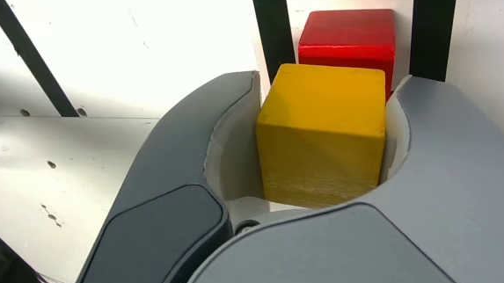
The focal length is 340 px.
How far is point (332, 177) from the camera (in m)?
0.112
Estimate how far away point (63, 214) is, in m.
0.403
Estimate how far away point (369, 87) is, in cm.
11.5
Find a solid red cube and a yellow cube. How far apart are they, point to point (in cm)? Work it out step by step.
Solid red cube: at (347, 38), depth ~ 14.6 cm
Yellow cube: at (314, 143), depth ~ 10.7 cm
Offset across the image ~ 4.5 cm
Depth offset = 14.6 - 10.7 = 3.9 cm
Distance = sqrt(offset across the image**2 + depth offset**2) = sqrt(4.5**2 + 3.9**2) = 6.0 cm
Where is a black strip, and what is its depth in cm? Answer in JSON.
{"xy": [19, 33], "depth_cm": 24.1}
